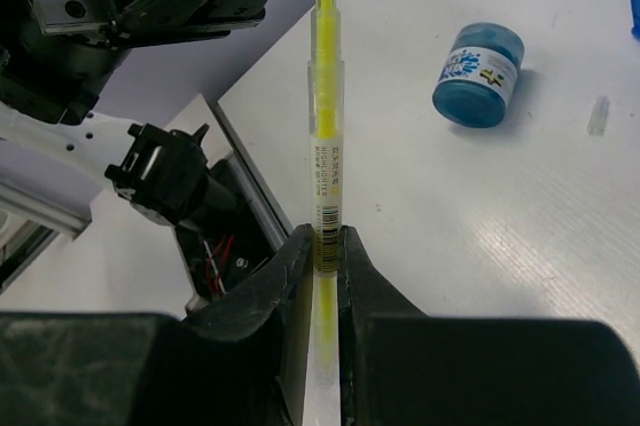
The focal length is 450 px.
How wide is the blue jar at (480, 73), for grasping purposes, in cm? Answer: 6.1 centimeters.
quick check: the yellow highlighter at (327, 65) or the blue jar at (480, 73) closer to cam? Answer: The yellow highlighter.
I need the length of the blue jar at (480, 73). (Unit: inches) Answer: 3.5 inches.
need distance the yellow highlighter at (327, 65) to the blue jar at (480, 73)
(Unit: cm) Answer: 27.8 centimeters.
